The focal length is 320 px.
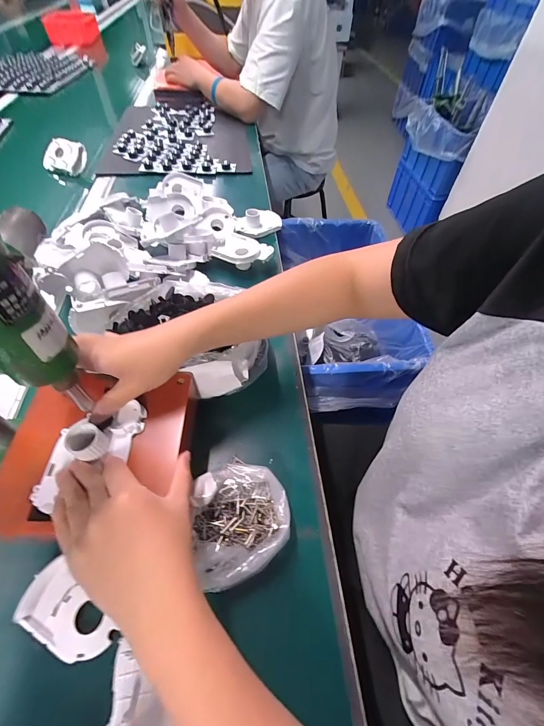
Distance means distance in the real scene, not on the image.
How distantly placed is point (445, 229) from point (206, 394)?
0.285 metres

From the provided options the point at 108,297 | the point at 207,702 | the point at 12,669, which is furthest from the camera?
the point at 108,297

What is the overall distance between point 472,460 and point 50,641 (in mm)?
358

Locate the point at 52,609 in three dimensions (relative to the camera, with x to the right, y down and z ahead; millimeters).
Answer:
(-184, 206, 266)

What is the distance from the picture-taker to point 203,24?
3.302ft

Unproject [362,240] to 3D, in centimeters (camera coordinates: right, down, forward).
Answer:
(28.0, -38.0, 98.6)

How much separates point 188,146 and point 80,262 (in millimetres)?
577

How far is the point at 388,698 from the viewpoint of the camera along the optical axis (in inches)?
15.09

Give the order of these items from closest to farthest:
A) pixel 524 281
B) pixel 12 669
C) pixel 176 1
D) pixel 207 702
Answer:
pixel 207 702, pixel 524 281, pixel 12 669, pixel 176 1

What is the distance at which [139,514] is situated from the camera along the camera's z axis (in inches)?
8.34

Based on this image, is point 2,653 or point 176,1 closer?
point 2,653

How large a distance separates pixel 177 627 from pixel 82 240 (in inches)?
21.99

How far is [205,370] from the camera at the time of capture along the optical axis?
0.341 metres

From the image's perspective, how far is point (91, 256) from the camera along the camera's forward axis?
1.306 ft

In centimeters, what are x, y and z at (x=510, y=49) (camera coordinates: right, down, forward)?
(96.5, -126.8, 128.7)

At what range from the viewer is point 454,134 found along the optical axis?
129.5 centimetres

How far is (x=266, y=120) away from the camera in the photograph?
1.005 metres

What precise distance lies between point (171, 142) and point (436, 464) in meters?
0.937

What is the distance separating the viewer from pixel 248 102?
921 millimetres

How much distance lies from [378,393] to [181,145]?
0.774 m

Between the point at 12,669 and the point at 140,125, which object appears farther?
the point at 140,125

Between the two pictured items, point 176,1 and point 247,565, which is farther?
point 176,1

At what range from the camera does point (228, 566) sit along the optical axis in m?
0.277
